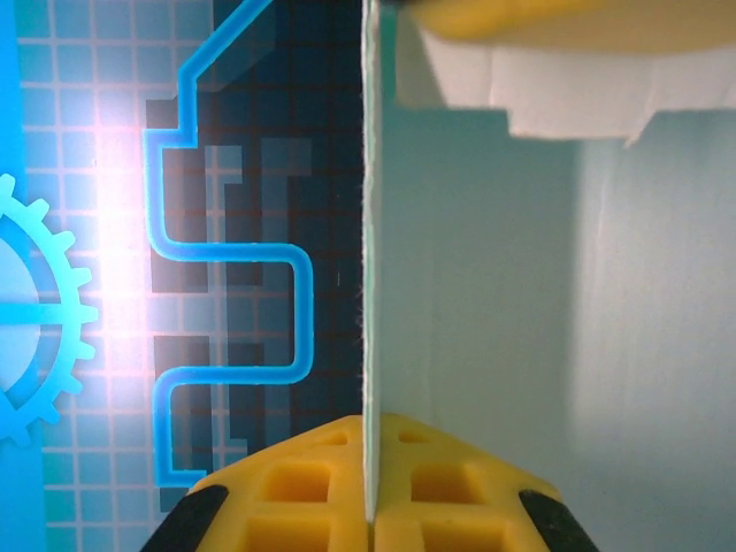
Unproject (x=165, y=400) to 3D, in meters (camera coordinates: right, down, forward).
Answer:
(-0.194, 0.120, 0.425)

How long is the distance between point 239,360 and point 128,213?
170mm

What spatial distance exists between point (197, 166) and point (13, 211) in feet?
0.575

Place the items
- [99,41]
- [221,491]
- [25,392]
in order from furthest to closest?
[25,392], [99,41], [221,491]

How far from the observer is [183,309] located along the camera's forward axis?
1.371 ft

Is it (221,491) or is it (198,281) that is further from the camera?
(198,281)

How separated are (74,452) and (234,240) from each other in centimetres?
25.9

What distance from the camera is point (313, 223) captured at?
41.2 cm

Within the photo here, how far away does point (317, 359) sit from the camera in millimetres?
423

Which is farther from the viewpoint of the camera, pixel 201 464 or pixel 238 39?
pixel 201 464

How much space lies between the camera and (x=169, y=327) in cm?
41.9

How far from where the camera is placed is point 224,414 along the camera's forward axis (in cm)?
42.7

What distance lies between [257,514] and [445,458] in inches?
1.18

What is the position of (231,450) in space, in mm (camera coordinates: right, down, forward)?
(-131, 169, 430)

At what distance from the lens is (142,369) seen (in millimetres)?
422

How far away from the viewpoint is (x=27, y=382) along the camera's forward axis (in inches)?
16.56

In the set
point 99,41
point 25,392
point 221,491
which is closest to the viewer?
point 221,491

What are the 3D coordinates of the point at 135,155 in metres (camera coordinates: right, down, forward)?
(-0.212, -0.109, 0.405)

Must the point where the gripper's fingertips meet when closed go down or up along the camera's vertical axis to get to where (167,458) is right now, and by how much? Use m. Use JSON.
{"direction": "down", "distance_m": 0.143}

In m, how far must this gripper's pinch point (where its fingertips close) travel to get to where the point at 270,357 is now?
0.345

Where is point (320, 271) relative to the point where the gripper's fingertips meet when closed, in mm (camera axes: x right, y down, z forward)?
(-45, -37, 323)

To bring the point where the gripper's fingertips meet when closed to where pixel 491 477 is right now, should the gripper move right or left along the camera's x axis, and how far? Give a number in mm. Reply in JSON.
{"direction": "right", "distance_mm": 17}

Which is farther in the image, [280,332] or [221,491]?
[280,332]

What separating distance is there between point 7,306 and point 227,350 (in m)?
0.209

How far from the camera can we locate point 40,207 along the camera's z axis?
1.337 feet

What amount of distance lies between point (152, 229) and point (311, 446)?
0.392 m

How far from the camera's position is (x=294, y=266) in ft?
1.363
